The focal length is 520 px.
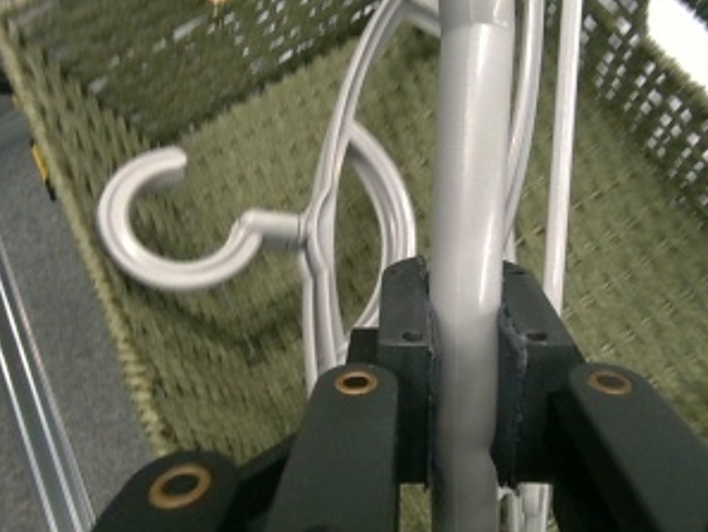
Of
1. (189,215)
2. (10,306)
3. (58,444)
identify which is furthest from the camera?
(10,306)

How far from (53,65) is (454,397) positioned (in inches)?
10.73

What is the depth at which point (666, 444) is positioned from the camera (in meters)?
0.057

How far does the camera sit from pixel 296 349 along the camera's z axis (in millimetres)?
289

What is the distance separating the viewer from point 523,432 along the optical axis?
7.8 centimetres

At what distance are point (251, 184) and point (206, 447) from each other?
0.173m

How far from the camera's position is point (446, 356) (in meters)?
0.087

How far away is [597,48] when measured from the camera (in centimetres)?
26.4

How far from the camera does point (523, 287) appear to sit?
0.312 ft

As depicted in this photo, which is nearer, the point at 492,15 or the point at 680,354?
the point at 492,15

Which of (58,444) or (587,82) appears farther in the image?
(58,444)

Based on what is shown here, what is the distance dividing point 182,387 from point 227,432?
0.097ft

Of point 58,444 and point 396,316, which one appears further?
point 58,444

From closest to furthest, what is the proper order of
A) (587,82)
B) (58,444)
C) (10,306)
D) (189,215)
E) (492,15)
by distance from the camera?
(492,15)
(587,82)
(189,215)
(58,444)
(10,306)

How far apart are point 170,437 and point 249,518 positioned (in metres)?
0.126

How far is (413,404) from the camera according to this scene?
0.080 m

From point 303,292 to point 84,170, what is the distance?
10.7 cm

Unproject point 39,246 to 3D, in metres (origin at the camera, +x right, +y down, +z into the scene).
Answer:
(-0.640, -0.038, 1.117)

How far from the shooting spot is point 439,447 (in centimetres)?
8.7

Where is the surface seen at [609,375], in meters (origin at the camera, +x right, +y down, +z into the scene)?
(0.037, 0.016, 0.071)

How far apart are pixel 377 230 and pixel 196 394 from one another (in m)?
0.136

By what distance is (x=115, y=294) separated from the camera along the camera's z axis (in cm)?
19.4

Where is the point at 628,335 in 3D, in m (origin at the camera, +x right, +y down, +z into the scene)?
(0.140, 0.035, 0.251)
